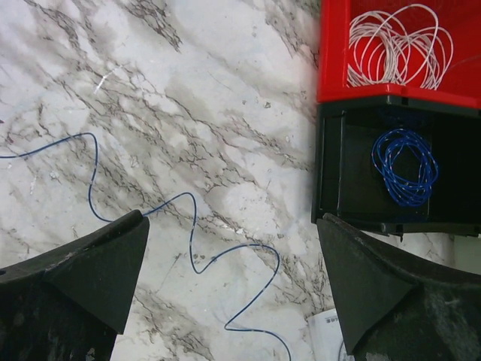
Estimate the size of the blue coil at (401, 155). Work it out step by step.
Real size ≈ 9.7 cm
Edges: (389, 130), (425, 202)
Size in pixels = sqrt((425 - 389)^2 + (202 - 130)^2) = 80 px
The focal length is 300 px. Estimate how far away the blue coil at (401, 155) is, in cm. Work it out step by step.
Depth = focal length * real size / size in pixels = 300 * 9.7 / 80 = 36.4 cm
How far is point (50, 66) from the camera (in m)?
0.259
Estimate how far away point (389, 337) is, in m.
0.077
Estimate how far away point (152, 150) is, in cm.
28.0
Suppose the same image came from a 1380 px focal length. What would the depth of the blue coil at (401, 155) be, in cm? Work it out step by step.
Depth = focal length * real size / size in pixels = 1380 * 9.7 / 80 = 167.3 cm
